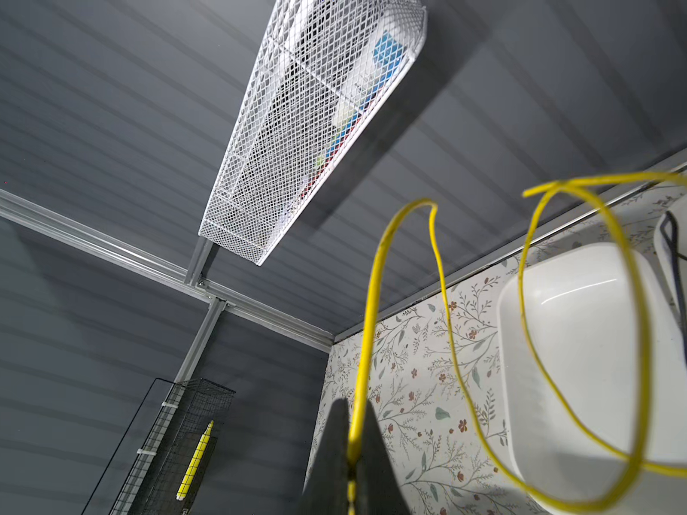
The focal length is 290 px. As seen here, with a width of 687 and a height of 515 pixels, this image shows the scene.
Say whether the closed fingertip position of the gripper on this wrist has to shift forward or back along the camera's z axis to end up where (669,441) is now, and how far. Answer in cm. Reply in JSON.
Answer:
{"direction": "forward", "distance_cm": 15.9}

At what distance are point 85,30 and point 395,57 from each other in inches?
16.47

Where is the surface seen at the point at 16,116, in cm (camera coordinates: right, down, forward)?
(-56.1, -22.9, 51.1)

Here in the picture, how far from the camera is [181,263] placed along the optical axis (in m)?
0.811

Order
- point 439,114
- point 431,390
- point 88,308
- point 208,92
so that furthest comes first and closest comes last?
point 88,308 > point 431,390 > point 208,92 > point 439,114

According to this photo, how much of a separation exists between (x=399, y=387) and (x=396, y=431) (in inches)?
2.90

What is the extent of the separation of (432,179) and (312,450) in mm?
715

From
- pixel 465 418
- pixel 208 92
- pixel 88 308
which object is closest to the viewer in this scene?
pixel 208 92

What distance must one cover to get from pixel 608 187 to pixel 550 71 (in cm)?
19.9

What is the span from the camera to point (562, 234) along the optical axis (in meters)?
0.423

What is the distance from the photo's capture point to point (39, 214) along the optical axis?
0.718m

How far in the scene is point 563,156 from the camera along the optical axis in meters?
0.386

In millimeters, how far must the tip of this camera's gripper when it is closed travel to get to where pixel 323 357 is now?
925

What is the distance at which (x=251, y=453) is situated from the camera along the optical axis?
0.766 meters

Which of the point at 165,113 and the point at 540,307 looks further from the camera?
the point at 165,113

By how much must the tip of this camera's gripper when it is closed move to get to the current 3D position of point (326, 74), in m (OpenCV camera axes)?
(-0.019, -0.217, 0.185)

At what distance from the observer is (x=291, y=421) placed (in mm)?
846

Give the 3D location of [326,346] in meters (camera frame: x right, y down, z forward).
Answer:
(-0.055, 0.277, 0.978)

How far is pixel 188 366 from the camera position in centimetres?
75.8

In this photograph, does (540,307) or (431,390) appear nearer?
(540,307)

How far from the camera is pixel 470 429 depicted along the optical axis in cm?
42.4

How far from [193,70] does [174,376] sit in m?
0.666

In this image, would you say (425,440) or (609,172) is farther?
(425,440)

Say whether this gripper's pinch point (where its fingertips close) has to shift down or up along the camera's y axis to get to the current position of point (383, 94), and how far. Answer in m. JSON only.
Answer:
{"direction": "up", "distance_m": 0.180}

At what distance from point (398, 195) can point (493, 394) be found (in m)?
0.321

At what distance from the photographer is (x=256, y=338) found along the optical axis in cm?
89.0

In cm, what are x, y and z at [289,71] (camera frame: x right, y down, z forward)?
(-6.3, -20.4, 33.7)
